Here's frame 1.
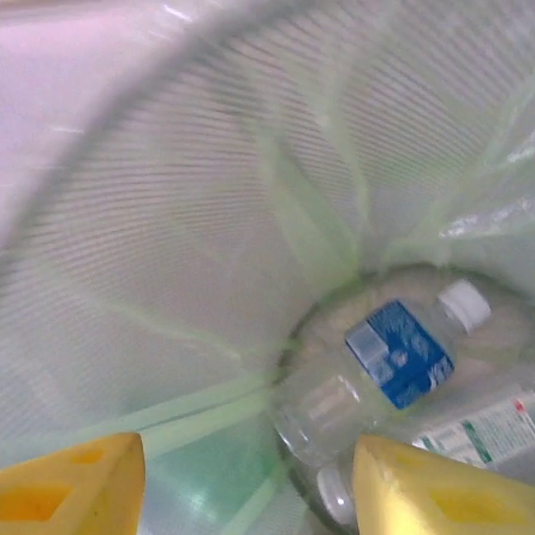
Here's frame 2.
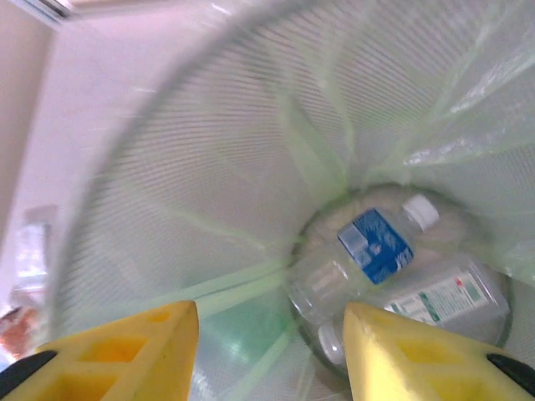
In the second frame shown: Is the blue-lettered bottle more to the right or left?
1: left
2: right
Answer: 2
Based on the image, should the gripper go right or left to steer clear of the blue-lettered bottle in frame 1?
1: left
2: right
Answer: 1
